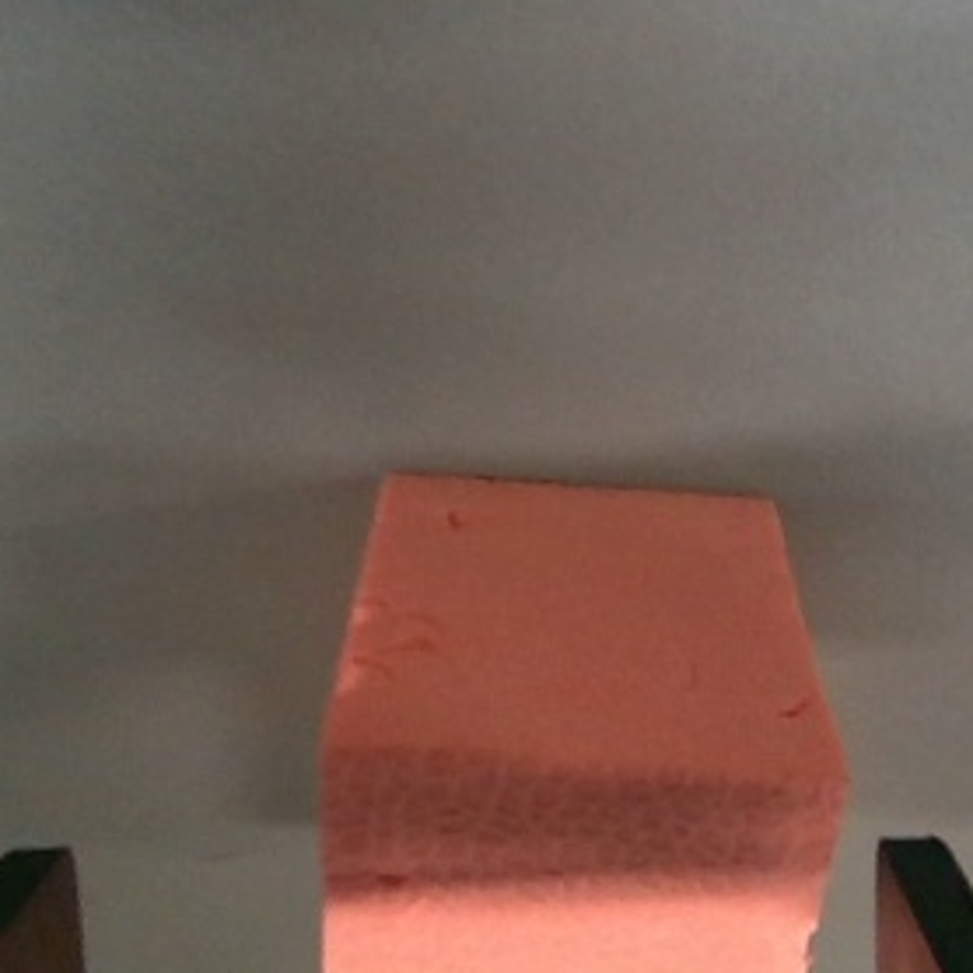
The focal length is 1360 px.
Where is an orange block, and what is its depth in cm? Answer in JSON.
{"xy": [582, 750], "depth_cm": 15.3}
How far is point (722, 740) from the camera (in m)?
0.157
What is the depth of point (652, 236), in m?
0.186
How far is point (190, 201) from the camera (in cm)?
18.6
